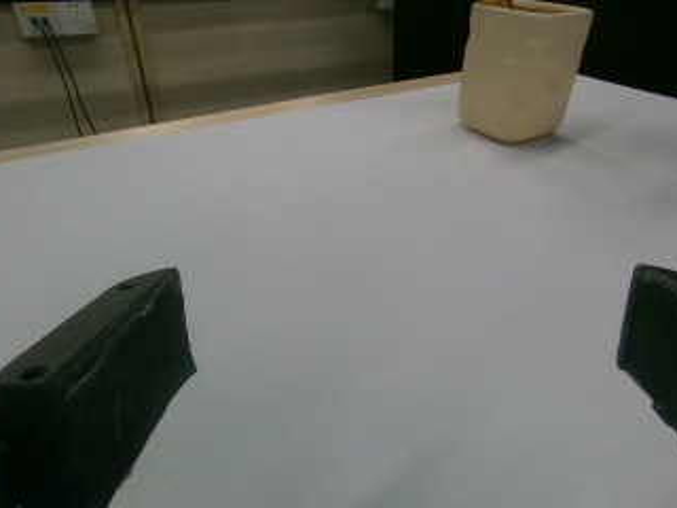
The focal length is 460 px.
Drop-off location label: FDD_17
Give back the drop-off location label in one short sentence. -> The drop-off location label is FDD_17.
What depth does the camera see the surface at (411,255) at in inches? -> Approx. 10.6 in.
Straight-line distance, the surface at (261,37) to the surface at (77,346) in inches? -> Approx. 64.5 in.
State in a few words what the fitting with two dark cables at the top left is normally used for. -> Supplying electrical power
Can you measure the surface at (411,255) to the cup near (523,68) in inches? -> Approx. 8.4 in.
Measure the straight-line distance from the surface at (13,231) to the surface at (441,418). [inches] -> Approx. 10.8 in.
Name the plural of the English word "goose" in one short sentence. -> The plural of "goose" is "geese".
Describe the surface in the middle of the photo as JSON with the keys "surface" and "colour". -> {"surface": "tabletop", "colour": "white"}
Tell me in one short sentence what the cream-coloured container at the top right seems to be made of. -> It seems to be made of glazed ceramic.
